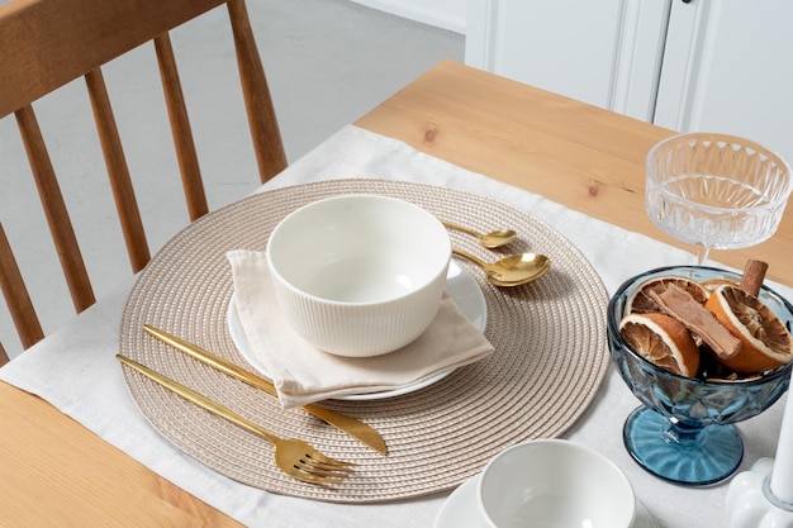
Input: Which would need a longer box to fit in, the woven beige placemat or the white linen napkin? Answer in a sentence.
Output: The woven beige placemat wins.
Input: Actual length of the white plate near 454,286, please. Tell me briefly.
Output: About 20 cm.
